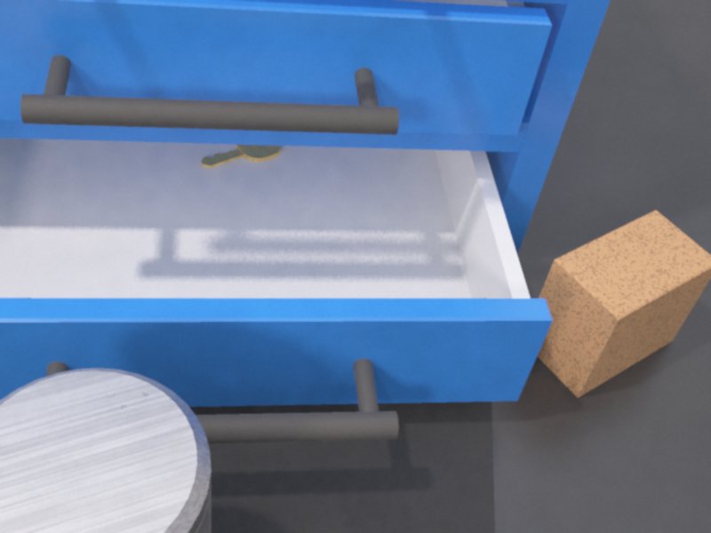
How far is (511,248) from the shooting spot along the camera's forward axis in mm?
402

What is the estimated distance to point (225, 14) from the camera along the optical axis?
0.346 metres

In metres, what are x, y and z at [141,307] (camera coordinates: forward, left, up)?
(0.341, 0.082, -0.016)

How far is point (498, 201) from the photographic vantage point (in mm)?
423

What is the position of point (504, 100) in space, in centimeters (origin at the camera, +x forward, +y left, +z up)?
(39.1, -6.5, 7.3)

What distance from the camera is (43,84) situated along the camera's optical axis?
0.362 m

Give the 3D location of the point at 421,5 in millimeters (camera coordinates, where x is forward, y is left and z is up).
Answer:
(361, -27, 106)

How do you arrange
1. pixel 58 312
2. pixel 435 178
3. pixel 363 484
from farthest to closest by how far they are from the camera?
pixel 435 178, pixel 363 484, pixel 58 312

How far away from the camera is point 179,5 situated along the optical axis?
342 millimetres

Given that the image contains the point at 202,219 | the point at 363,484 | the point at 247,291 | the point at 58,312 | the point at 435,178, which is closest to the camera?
the point at 58,312

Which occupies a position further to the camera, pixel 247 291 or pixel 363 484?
pixel 247 291

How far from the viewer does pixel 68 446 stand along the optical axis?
26.2cm

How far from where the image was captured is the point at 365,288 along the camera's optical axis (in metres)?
0.439

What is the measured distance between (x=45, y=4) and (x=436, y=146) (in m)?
0.182

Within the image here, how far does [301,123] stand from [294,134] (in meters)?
0.064

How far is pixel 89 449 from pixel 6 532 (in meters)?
0.032

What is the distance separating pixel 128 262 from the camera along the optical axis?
432 mm

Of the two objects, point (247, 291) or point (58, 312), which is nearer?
point (58, 312)

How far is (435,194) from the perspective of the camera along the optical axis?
0.492 m

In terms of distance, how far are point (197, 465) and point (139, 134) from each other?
188mm

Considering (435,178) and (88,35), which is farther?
(435,178)

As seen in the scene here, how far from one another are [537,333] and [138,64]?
7.71 inches

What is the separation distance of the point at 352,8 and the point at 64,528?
0.722 feet
